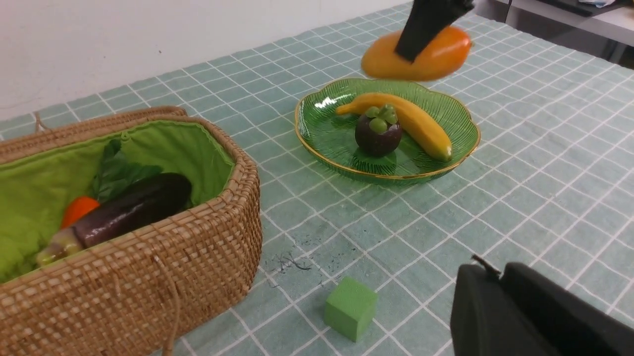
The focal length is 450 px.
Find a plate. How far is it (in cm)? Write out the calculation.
Position in the image: (324, 130)
Edges: (295, 126), (480, 138)
Size in the image = √((480 - 295)² + (138 - 126)²) = 185 px
Physical size ≈ 24.5 cm
Distance = focal length · physical size / size in the image = 450 · 24.5 / 185 = 59.6 cm
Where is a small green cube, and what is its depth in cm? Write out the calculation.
Position in the image: (350, 302)
Edges: (336, 331), (364, 285)
Size in the image = √((364 - 336)² + (331 - 285)²) = 54 px
Physical size ≈ 4.8 cm
Distance = focal length · physical size / size in the image = 450 · 4.8 / 54 = 40.0 cm
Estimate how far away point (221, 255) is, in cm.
37.0
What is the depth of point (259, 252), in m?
0.451
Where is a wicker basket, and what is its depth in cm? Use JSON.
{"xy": [109, 303], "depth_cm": 32.5}
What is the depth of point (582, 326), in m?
0.087
